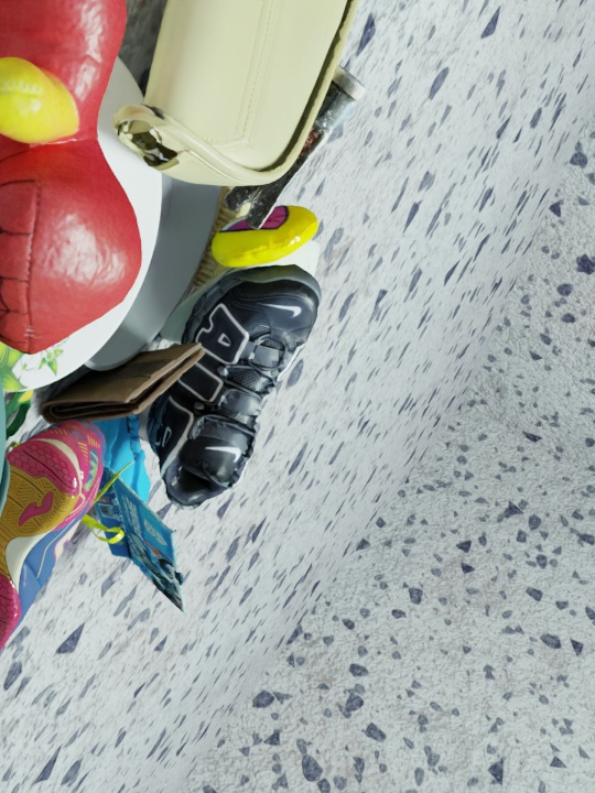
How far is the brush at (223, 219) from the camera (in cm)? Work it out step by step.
Edges: (238, 187), (205, 285)
Physical size across the line of sight ≈ 9.5 cm
Size in the image = sqrt((238 - 205)^2 + (285 - 187)^2) = 103 px
Focal length ≈ 1010 px
Distance from the camera = focal length * physical size / size in the image = 1010 * 9.5 / 103 = 93.2 cm
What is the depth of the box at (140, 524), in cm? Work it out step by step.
Edges: (122, 417), (180, 609)
Physical size across the line of sight ≈ 19.4 cm
Size in the image = sqrt((180 - 122)^2 + (609 - 417)^2) = 201 px
Distance from the camera = focal length * physical size / size in the image = 1010 * 19.4 / 201 = 97.5 cm
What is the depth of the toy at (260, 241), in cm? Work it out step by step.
Edges: (213, 259), (317, 217)
Physical size across the line of sight ≈ 9.5 cm
Size in the image = sqrt((317 - 213)^2 + (259 - 217)^2) = 112 px
Distance from the camera = focal length * physical size / size in the image = 1010 * 9.5 / 112 = 85.7 cm
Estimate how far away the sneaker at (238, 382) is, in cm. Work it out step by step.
Edges: (291, 264), (173, 501)
Physical size across the line of sight ≈ 23.2 cm
Size in the image = sqrt((291 - 173)^2 + (501 - 264)^2) = 265 px
Distance from the camera = focal length * physical size / size in the image = 1010 * 23.2 / 265 = 88.4 cm
